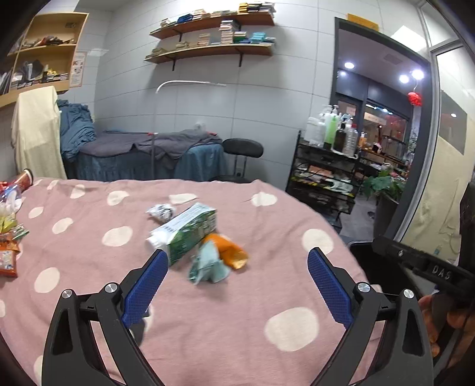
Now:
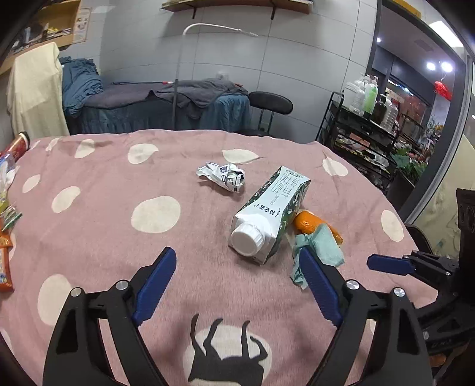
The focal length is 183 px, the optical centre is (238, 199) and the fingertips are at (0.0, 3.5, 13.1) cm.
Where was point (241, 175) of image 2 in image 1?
[170, 210]
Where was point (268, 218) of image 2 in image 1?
[167, 234]
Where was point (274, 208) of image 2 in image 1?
[173, 228]
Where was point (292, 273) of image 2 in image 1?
[188, 273]
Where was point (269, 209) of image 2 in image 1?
[170, 229]
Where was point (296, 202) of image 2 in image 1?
[194, 225]
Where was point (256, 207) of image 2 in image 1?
[162, 228]
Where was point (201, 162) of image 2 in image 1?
[153, 204]
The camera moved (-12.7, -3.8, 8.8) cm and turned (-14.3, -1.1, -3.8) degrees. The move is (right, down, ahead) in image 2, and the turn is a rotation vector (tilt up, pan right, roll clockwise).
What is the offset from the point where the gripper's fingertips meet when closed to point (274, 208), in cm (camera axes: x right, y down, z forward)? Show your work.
Match in image 1: (173, 228)
Lens distortion: small
Corrected for the turn = (173, 228) rotated by (14.3, 1.1, 3.8) degrees = (177, 178)
Parallax in x = 177 − 274 = -97 px
Pixels from centre = 177 − 238 = -61 px
Depth = (focal length × move right − pixels from centre × move ahead) ÷ parallax = (183 × (-12.7) − (-61) × 8.8) ÷ (-97) = (-2324.1 − (-536.8)) ÷ (-97) = -1787.3 ÷ (-97) = 18.4 cm
Right of the camera = (x − centre x) × depth ÷ focal length = (274 − 238) × 18.4 ÷ 183 = 3.6 cm
Down from the camera = (y − centre y) × depth ÷ focal length = (208 − 199) × 18.4 ÷ 183 = 0.9 cm
Offset = (right, down, depth) − fingertips = (3.6, 0.9, 18.4) − (0.0, 3.5, 13.1) = (3.6, -2.6, 5.3) cm
Between the fingers? no
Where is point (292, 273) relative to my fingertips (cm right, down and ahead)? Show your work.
Match in image 1: (188, 273)
Lens distortion: too large to triangulate
Depth by eye ≈ 17.6 cm
Right of the camera ≈ 5.7 cm
Down from the camera ≈ 7.8 cm
Offset = (right, down, depth) − fingertips = (5.7, 7.8, 17.6) − (0.0, 3.5, 13.1) = (5.7, 4.3, 4.5) cm
Between the fingers? no
